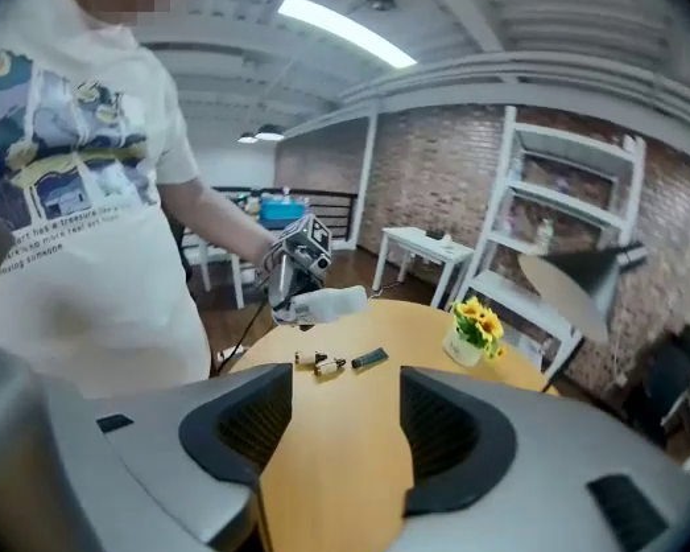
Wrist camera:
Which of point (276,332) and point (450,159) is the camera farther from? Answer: Point (450,159).
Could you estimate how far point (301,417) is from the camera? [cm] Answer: 36.0 centimetres.
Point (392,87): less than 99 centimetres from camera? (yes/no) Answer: No.
